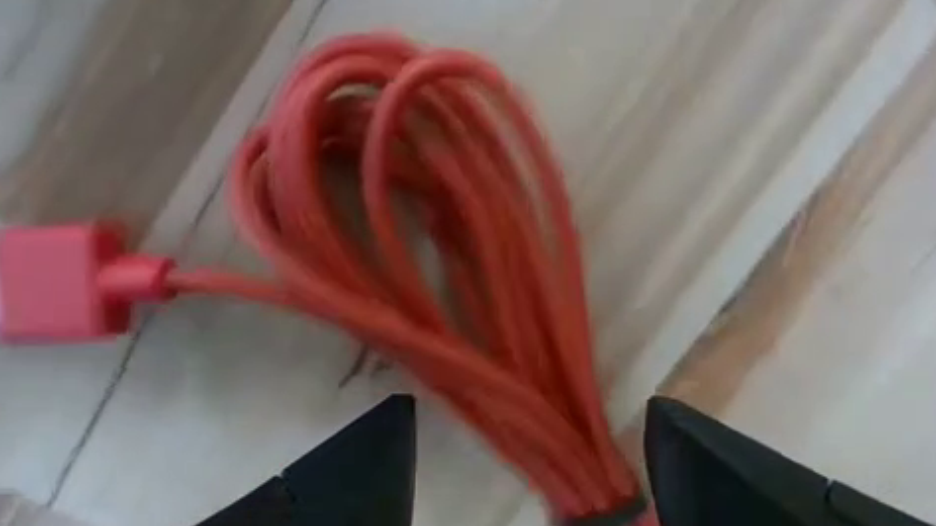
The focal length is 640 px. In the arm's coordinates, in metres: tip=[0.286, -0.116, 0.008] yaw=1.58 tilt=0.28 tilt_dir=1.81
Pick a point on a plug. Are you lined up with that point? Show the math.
Plug: pixel (44, 283)
Where the gripper would land: (529, 430)
Offset right in the image ≈ -0.069 m
Offset up in the image ≈ 0.031 m
Image right, in the arm's axes = (cos(yaw), sin(yaw)) = (cos(1.58), sin(1.58)) = (-0.009, 1.000)
Image up, in the arm's axes = (-sin(yaw), cos(yaw)) = (-1.000, -0.009)
Move = offset right · image right + offset up · image up = -0.069 · (-0.009, 1.000) + 0.031 · (-1.000, -0.009) = (-0.030, -0.069) m
New position = tip + move = (0.286, -0.116) + (-0.030, -0.069) = (0.256, -0.185) m
Distance to move = √((-0.030)² + (-0.069)²) = 0.075 m
Lined up (within 0.02 m)? 0.075 ≥ 0.02, so no
